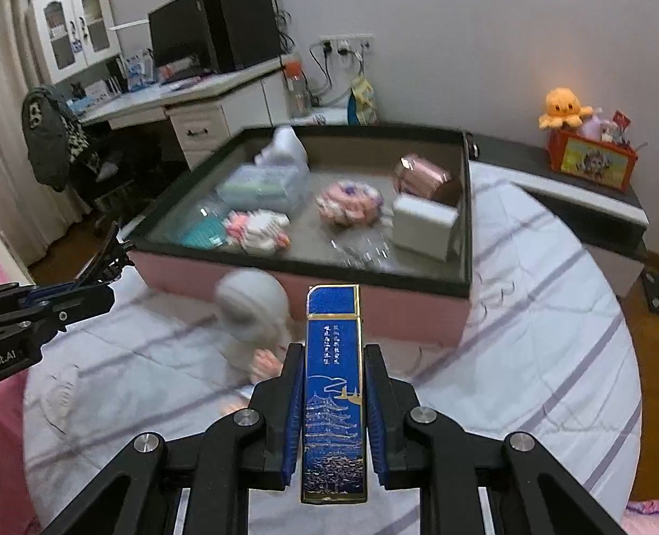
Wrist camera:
Which sits in front relative to the camera, the point at (486, 221) or the orange plush at pixel (566, 106)?
The point at (486, 221)
Compare the depth of the point at (401, 283) and the point at (164, 269). Which is farther?
The point at (164, 269)
Find which of the point at (225, 233) and the point at (200, 334) lies farther from the camera.
The point at (225, 233)
Estimate depth: the point at (431, 294).
Around 17.8 cm
Report the point-to-point distance between the point at (431, 294) and the orange plush at pixel (566, 106).
Around 108.7 cm
